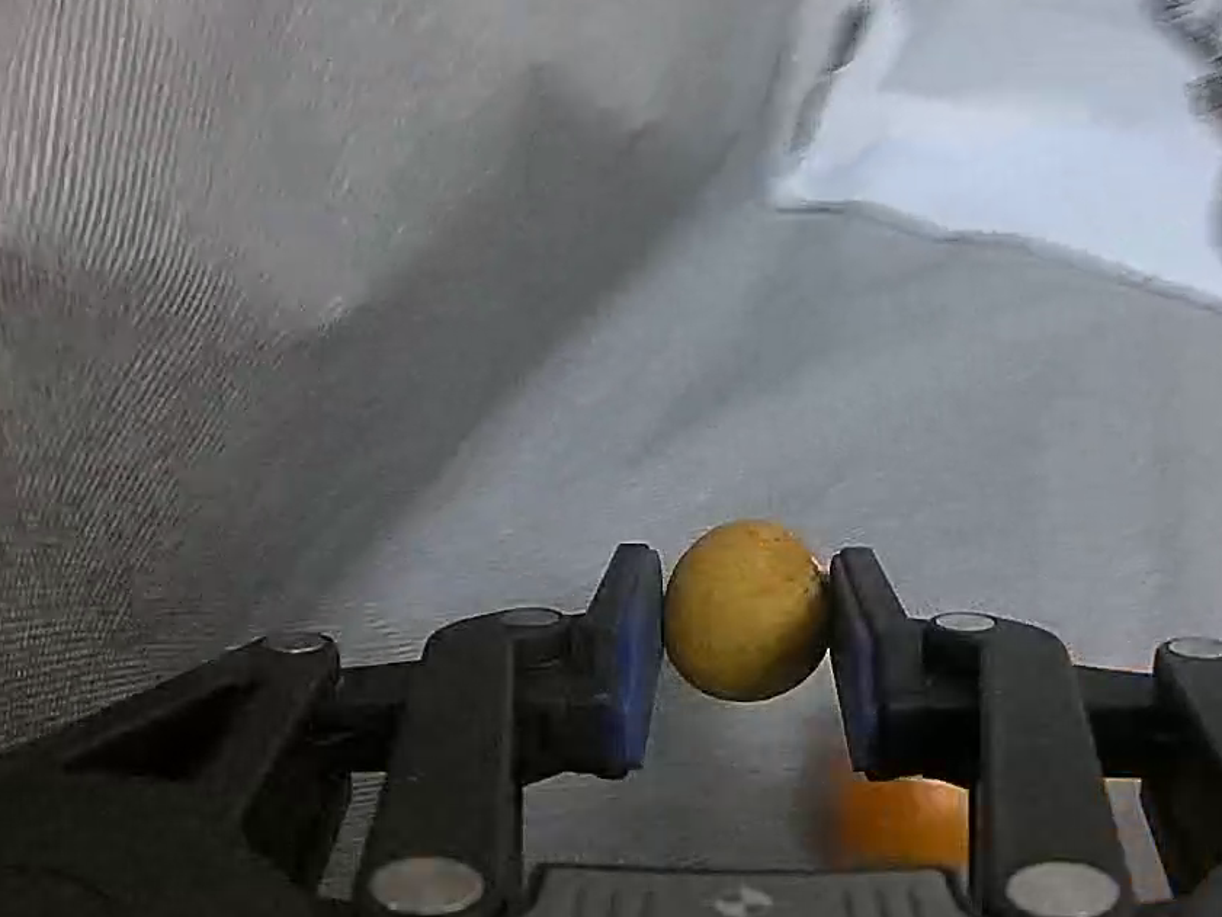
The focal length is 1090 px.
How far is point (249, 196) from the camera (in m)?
0.114
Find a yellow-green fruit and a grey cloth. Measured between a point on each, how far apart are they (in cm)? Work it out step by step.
Yellow-green fruit: pixel (747, 589), depth ≈ 13.8 cm
Grey cloth: pixel (221, 202), depth ≈ 11.0 cm
Offset in the image plane ≈ 7.5 cm
Depth offset = 13.8 − 11.0 = 2.8 cm
Straight-line distance = √(offset in the image plane² + depth offset²) = √(7.5² + 2.8²) = 8.0 cm
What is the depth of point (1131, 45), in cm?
45.1
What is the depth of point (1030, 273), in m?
0.378
